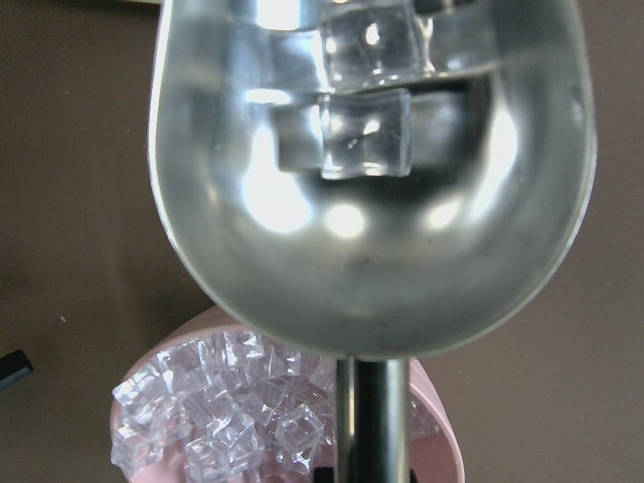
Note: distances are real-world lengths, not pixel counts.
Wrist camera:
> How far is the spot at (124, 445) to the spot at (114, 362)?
0.125 m.
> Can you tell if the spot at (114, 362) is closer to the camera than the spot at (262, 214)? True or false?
False.
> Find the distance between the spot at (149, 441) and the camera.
0.269 m.
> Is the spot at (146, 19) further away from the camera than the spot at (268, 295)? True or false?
True.
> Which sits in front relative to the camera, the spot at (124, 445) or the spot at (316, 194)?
The spot at (316, 194).
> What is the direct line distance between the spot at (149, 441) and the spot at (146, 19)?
0.239 m.
